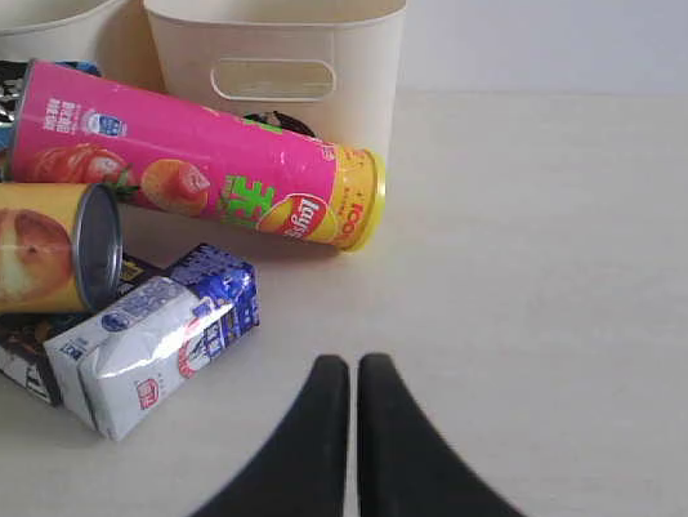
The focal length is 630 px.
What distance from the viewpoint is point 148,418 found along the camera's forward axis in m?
0.332

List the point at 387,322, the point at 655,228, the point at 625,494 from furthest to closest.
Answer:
the point at 655,228, the point at 387,322, the point at 625,494

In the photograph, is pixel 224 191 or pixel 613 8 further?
pixel 613 8

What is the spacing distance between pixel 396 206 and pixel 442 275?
0.084 metres

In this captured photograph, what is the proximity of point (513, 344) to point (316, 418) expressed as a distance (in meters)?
0.297

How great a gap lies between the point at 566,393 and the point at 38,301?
0.874 feet

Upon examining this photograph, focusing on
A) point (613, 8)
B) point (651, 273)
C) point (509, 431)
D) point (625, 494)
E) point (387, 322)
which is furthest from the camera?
point (613, 8)

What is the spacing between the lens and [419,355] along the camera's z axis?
36.3 centimetres

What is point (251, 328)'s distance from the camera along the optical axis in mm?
380

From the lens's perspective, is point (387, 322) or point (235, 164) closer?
point (235, 164)

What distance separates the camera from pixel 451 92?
2.125 ft

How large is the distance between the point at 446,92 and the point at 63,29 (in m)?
0.376

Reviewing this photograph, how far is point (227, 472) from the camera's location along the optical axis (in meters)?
0.307

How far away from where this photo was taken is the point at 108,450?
0.317 meters

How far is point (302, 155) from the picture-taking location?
357mm

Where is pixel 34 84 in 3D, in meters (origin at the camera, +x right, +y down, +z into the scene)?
(-0.149, -0.084, 0.309)

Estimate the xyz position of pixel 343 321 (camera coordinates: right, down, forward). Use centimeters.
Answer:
(0.0, 3.8, 38.5)

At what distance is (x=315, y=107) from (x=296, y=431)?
0.354 metres

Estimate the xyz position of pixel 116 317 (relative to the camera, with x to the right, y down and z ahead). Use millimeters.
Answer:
(-107, 28, 307)

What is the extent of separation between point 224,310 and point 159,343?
0.038m

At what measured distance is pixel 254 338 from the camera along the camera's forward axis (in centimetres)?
37.3

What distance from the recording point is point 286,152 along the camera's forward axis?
0.352m

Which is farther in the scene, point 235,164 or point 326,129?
point 326,129
